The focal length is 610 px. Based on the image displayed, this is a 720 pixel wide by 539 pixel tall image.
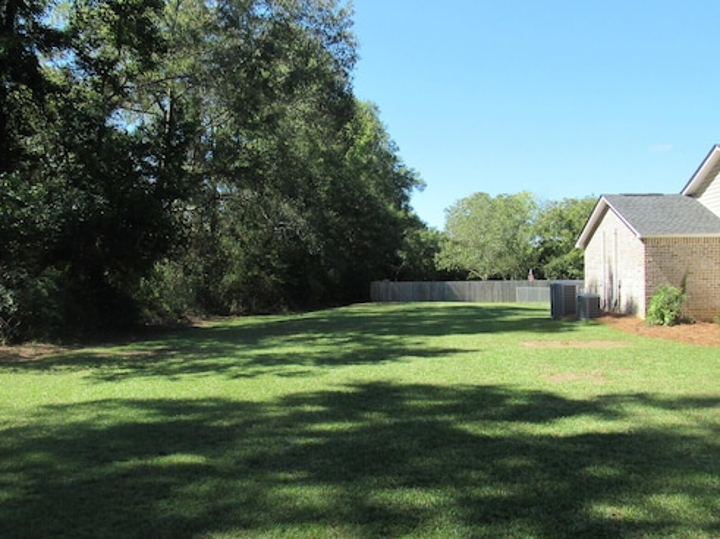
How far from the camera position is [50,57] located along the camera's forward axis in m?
16.7

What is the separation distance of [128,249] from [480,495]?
1499 centimetres

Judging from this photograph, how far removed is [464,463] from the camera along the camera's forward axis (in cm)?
475

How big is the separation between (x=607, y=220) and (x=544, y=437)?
1736 centimetres

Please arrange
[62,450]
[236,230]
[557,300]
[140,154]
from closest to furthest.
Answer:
[62,450] < [140,154] < [557,300] < [236,230]

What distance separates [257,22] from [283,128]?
4.58 m

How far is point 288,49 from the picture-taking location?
22.4 m

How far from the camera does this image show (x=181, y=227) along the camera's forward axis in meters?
19.1

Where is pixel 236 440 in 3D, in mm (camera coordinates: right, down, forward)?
(-1138, 1586, 5665)

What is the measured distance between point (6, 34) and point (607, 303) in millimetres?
18881

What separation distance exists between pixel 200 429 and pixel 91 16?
50.0ft

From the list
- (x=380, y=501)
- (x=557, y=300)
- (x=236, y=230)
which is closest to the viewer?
(x=380, y=501)

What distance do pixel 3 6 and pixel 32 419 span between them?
1266 cm

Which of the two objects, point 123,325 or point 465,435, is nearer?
point 465,435

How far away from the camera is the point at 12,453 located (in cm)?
540

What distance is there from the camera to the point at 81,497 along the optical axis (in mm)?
4262

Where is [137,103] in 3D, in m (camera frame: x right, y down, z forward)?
(-8.03, -5.99, 22.85)

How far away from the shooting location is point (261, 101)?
21645 millimetres

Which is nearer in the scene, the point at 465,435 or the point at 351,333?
the point at 465,435

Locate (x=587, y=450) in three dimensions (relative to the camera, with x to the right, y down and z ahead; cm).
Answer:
(192, 153, 502)

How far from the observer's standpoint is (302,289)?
34140 mm

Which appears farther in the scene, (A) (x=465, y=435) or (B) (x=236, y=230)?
(B) (x=236, y=230)

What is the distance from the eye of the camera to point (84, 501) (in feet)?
13.7
